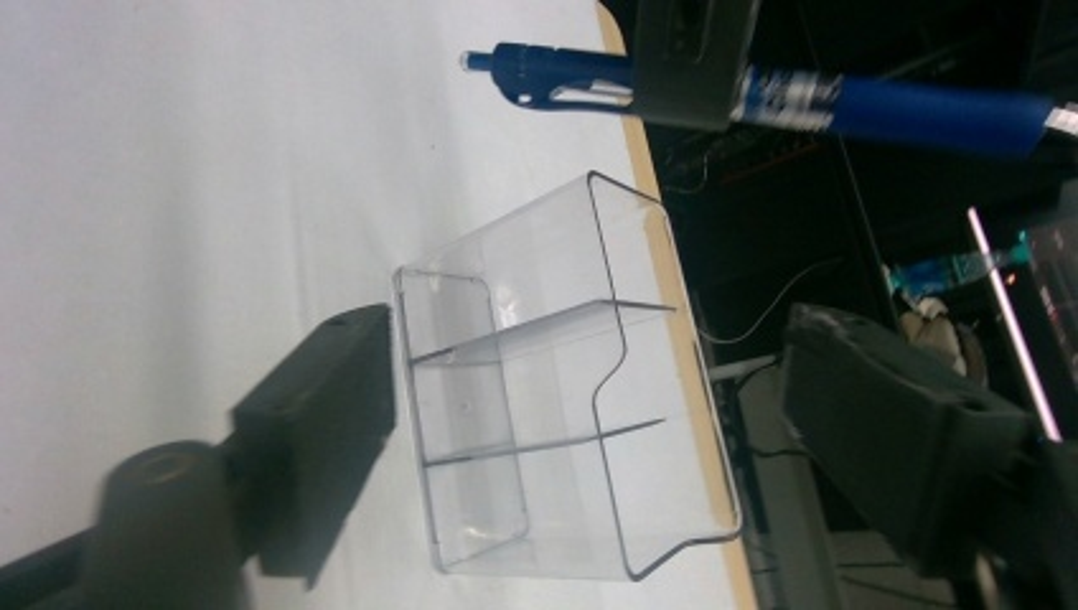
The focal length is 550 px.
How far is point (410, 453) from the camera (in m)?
0.22
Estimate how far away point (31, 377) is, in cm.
13.5
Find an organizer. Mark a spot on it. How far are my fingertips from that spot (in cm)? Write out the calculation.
Where the fingertips would meet: pixel (581, 336), depth ≈ 11.2 cm
Organizer: pixel (573, 468), depth ≈ 17.3 cm
Ahead = object depth − fingertip depth = 17.3 − 11.2 = 6.1 cm
Right of the fingertips ≈ 0.2 cm
Down from the fingertips ≈ 4.5 cm
Straight-line distance = √(ahead² + right² + down²) = √(6.1² + 0.2² + 4.5²) = 7.6 cm
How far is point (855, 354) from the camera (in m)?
0.08
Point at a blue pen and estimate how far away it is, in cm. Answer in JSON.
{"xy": [992, 123], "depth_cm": 11.3}
